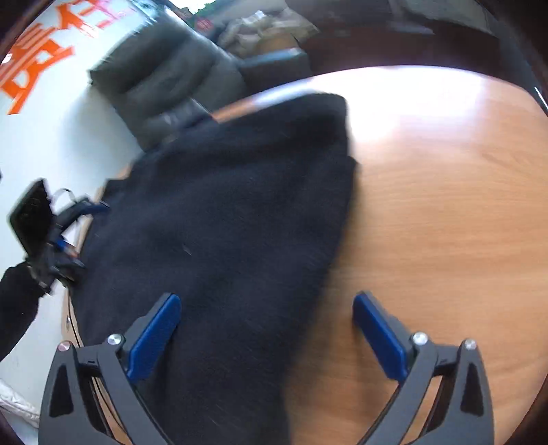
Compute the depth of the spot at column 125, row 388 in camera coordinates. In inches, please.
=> 1.6 in
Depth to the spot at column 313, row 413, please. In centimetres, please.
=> 11.9 cm
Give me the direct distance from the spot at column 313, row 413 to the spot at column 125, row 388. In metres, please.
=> 0.144 m
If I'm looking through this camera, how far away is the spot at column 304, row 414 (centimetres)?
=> 12.1 cm
